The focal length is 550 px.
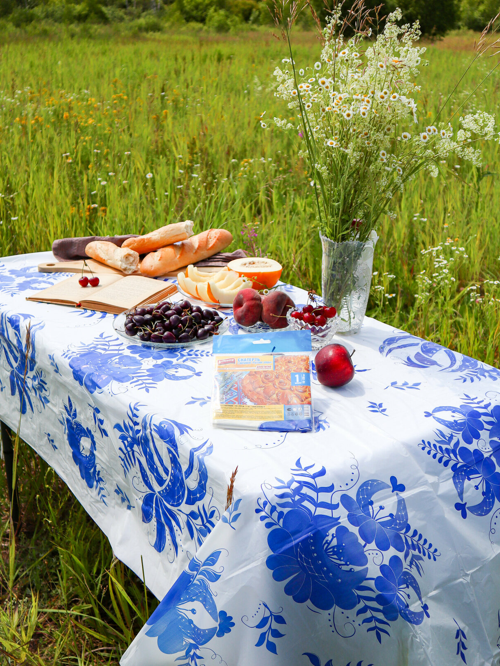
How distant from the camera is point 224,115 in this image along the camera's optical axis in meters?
5.38

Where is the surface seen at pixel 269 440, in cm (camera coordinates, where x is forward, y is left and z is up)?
(100, -4, -20)

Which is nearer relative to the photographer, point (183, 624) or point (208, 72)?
point (183, 624)

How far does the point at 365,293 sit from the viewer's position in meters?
1.45

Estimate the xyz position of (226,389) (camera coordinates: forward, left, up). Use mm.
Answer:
(1121, 49, -116)

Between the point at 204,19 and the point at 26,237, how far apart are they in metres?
33.6

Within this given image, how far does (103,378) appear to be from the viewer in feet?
4.12

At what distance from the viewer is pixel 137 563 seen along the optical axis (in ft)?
3.98

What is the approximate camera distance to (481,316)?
270 cm

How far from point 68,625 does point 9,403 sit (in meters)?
0.71

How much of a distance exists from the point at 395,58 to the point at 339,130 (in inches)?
7.3

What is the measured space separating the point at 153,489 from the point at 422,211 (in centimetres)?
306

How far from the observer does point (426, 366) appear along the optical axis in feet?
4.24

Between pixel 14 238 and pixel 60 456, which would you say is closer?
pixel 60 456

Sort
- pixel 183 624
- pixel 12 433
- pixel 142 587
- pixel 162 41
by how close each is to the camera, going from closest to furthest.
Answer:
pixel 183 624 < pixel 142 587 < pixel 12 433 < pixel 162 41

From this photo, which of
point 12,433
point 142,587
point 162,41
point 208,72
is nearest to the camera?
point 142,587

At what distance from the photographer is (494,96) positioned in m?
6.67

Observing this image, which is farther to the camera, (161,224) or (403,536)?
(161,224)

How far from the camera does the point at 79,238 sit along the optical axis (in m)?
2.05

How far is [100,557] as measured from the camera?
1723mm

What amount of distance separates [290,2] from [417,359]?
858 mm

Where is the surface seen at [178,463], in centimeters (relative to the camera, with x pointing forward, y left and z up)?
(104, 14, -25)

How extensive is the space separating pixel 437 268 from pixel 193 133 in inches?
112
